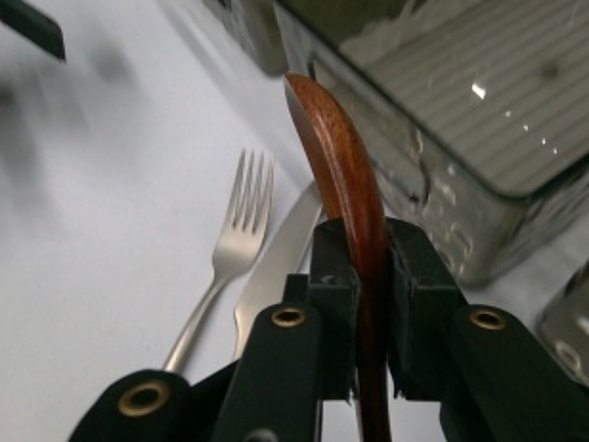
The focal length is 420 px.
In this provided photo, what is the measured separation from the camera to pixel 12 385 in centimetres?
20.2

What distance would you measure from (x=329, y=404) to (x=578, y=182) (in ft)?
0.398

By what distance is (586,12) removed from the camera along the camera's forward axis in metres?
0.245

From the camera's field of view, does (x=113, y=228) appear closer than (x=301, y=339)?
No

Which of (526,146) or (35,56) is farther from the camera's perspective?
(35,56)

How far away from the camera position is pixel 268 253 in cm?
20.4

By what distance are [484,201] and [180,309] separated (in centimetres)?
14.6

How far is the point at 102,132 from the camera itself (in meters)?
0.279

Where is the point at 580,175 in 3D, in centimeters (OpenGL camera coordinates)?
(8.5, 1.4, -11.7)

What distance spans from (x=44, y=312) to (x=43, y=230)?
53 millimetres

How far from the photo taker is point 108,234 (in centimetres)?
23.5

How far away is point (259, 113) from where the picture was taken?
25.6 centimetres

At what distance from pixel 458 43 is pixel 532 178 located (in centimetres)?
11.0

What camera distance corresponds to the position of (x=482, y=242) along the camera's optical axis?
0.473 ft

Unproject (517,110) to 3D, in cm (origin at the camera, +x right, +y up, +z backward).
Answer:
(12.2, 6.1, -21.8)

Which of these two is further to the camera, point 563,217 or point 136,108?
point 136,108

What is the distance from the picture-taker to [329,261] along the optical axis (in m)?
0.082

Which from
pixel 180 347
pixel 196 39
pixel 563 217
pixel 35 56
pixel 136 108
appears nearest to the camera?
pixel 563 217

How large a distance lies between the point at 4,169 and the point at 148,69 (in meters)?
0.114

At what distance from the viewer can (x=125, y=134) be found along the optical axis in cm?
27.3

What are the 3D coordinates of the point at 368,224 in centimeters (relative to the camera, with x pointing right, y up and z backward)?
(1.6, -0.1, -8.6)

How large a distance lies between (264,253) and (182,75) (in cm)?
15.8

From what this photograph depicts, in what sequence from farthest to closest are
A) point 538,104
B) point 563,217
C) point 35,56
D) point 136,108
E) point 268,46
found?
1. point 35,56
2. point 136,108
3. point 268,46
4. point 538,104
5. point 563,217
